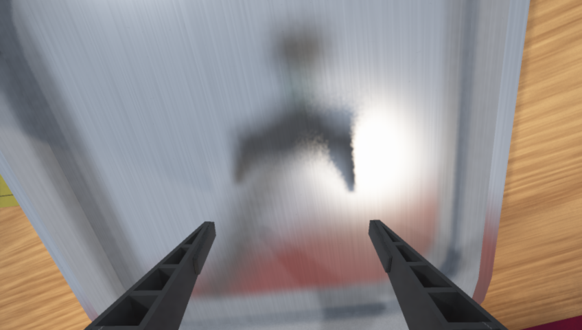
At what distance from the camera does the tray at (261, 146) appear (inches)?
Roughly 6 inches
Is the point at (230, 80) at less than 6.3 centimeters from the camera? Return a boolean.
False
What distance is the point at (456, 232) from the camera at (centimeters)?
Roughly 17 centimeters
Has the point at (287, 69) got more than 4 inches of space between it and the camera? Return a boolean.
True
